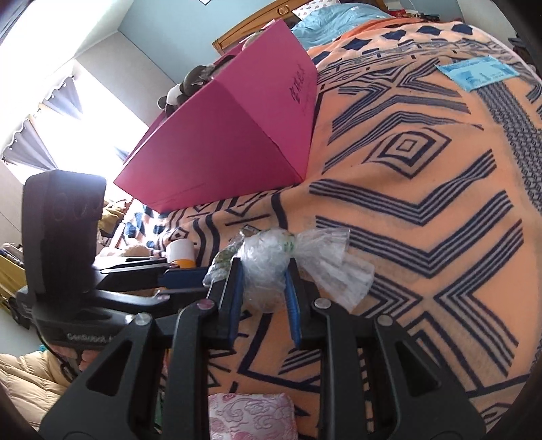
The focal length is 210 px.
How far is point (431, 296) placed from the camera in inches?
2.90

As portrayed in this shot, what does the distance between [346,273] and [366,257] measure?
0.015 metres

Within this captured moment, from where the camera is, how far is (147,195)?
28.3 cm

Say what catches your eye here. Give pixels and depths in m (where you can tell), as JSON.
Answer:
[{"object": "orange blanket", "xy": [423, 162], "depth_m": 0.103}, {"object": "light blue quilt", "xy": [325, 20]}, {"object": "wooden headboard", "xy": [250, 28]}]

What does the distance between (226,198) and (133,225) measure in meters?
0.322

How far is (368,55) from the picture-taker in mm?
216

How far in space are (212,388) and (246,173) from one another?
183 millimetres

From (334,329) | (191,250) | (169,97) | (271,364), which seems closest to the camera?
(334,329)

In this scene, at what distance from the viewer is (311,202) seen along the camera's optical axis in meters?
0.144

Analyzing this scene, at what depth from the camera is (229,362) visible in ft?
0.404

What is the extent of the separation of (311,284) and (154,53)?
3.247 m

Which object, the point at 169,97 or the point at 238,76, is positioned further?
the point at 169,97

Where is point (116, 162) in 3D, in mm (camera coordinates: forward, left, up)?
(2074, 1820, 626)

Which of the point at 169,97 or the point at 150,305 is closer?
the point at 150,305

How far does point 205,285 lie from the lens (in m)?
0.141

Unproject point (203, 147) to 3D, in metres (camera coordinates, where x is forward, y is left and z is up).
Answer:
(0.158, 0.047, 0.053)

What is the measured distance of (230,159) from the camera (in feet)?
0.545

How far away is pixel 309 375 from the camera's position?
0.090 m
